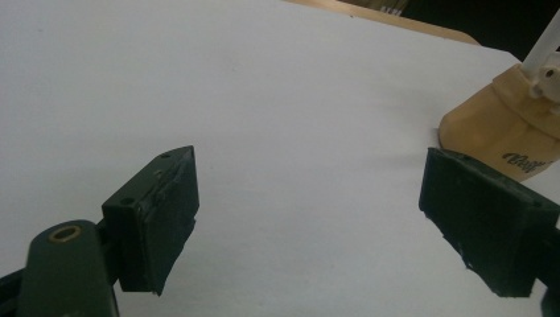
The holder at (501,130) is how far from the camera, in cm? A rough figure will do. 21 cm.
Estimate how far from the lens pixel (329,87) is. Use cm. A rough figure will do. 26 cm.
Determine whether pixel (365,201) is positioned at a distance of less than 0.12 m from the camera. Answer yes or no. No.
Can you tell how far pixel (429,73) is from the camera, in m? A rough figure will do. 0.36 m.
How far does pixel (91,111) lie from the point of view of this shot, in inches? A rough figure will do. 6 in.
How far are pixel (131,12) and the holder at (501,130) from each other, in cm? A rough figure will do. 30 cm.
